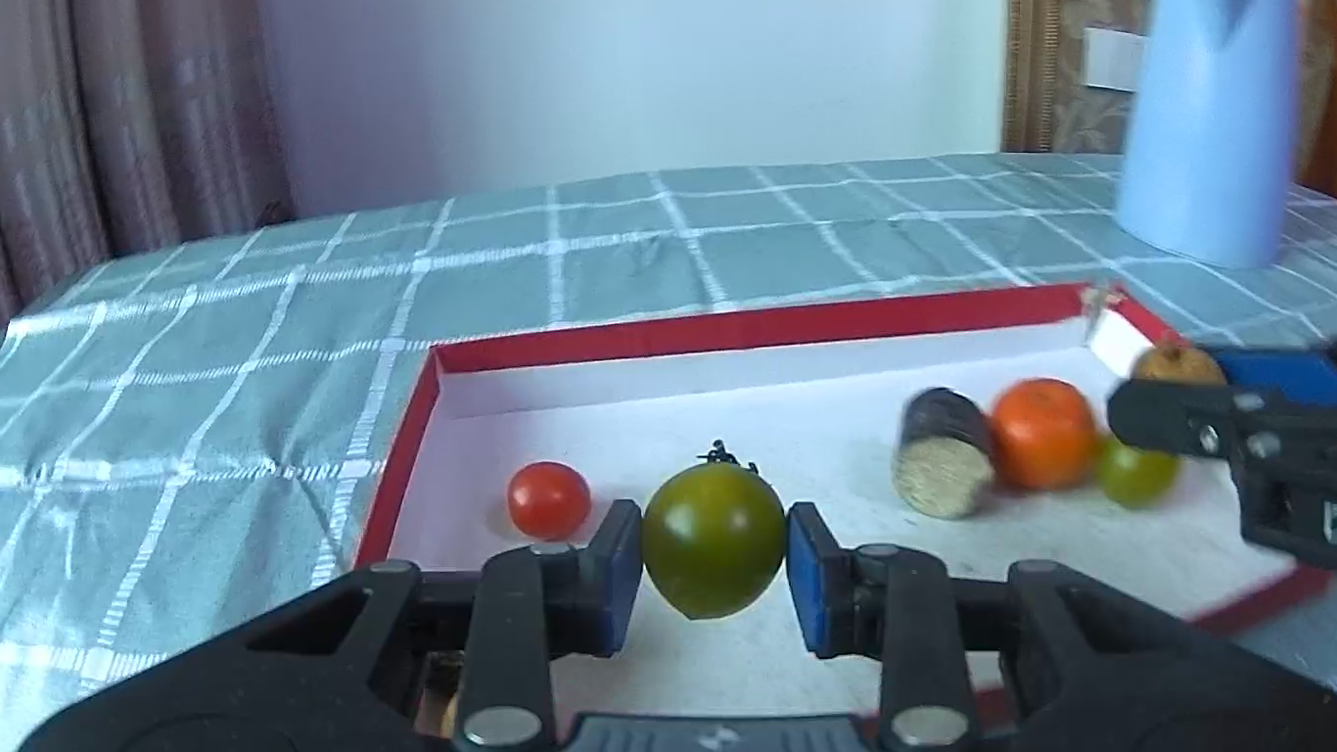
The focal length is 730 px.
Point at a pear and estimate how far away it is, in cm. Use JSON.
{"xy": [1175, 364], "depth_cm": 16.7}
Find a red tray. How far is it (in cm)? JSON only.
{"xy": [739, 333], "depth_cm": 30.9}
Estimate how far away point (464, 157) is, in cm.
114.3
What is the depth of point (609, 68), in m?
1.07
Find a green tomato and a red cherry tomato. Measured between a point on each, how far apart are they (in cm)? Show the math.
Green tomato: at (714, 540), depth ≈ 14.0 cm
Red cherry tomato: at (548, 499), depth ≈ 22.6 cm
Gap across the image ≈ 5.5 cm
Depth gap = 22.6 − 14.0 = 8.6 cm
Straight-line distance = √(gap across the image² + depth gap²) = √(5.5² + 8.6²) = 10.2 cm
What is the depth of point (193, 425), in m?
0.29
